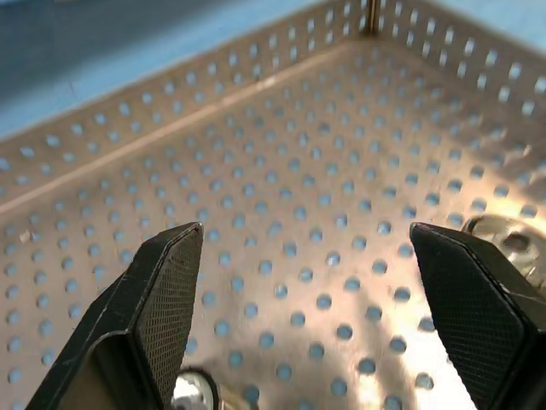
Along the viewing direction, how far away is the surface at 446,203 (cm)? 16.8 cm.
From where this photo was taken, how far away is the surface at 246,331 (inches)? 5.8 in.
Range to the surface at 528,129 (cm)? 17.9 cm.
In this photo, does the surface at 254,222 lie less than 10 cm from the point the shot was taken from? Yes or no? No.
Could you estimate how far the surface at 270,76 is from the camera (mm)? 243 mm.
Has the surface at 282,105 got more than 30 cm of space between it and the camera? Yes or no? No.
